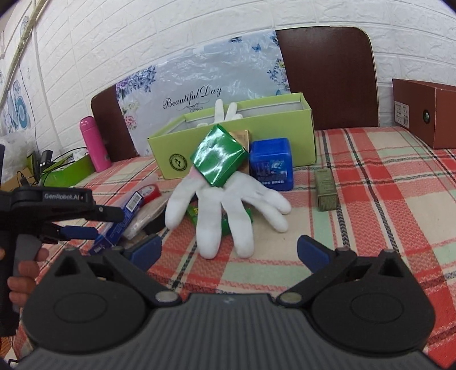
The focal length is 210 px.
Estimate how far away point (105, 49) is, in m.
0.499
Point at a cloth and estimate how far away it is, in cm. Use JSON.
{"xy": [396, 186], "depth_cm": 21.3}
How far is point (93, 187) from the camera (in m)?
0.486
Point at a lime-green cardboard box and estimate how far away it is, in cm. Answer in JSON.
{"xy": [281, 116], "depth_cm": 28.0}
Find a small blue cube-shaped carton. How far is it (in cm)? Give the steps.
Position in the image: (271, 163)
Edges: (250, 167), (292, 163)
Apparent size = √((292 − 250)² + (167 − 163)²) = 42 px
True size ≈ 5.4 cm
Distance = focal length × true size / apparent size = 210 × 5.4 / 42 = 27.0 cm
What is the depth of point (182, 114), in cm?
53.1
